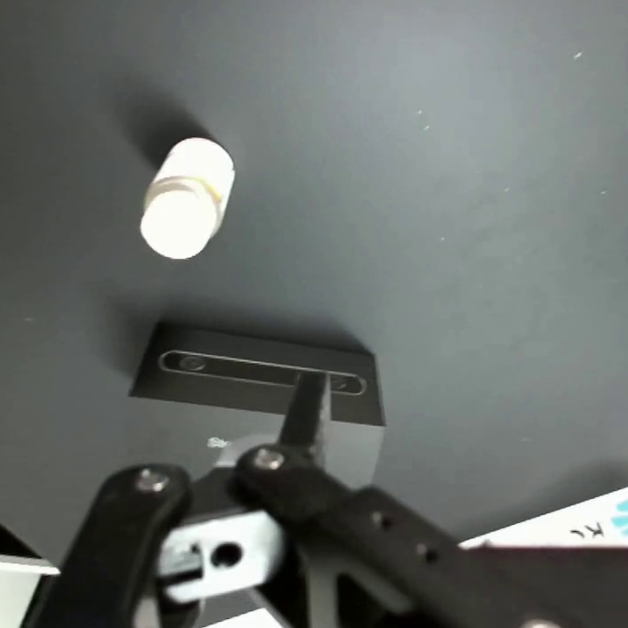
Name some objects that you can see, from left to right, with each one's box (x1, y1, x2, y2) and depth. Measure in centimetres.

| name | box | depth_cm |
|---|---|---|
| black metal box | [131, 324, 384, 627] | 52.8 |
| white bottle | [141, 138, 235, 260] | 42.5 |

